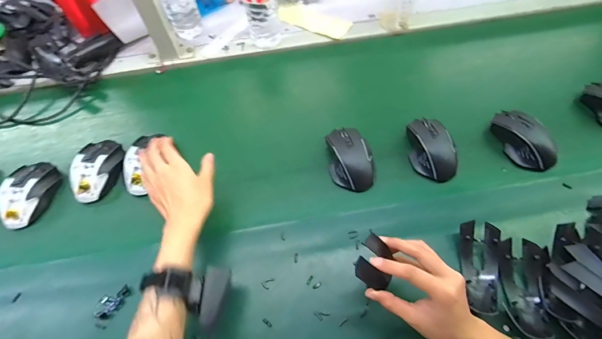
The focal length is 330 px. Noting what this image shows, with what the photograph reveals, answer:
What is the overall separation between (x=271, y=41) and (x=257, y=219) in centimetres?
45.2

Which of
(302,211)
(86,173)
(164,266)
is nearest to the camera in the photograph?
(164,266)

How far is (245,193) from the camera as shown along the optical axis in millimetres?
905

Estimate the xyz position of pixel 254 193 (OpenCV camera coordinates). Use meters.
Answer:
(-0.126, 0.064, 0.904)

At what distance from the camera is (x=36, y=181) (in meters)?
0.552

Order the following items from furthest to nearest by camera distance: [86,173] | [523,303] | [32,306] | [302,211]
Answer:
[302,211], [86,173], [32,306], [523,303]

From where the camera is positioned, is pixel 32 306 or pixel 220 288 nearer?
pixel 220 288

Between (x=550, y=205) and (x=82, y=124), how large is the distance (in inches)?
33.06

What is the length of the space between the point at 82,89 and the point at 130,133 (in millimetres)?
136

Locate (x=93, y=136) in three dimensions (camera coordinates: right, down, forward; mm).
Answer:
(-401, -65, 645)

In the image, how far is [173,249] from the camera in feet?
1.295

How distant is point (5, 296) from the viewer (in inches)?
18.73

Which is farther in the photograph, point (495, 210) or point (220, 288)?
point (495, 210)

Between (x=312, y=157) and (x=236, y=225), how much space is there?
0.276 m

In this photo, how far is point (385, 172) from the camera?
1.953ft

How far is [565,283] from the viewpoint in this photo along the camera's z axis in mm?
422

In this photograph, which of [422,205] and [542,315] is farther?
[422,205]

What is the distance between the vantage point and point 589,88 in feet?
2.008

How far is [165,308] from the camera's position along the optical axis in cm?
35.5

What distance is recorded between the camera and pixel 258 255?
48.9cm

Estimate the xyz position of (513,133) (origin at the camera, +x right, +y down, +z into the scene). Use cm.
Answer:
(35.1, -6.0, 55.1)

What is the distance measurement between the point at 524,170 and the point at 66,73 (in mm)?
881

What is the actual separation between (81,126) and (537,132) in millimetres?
817
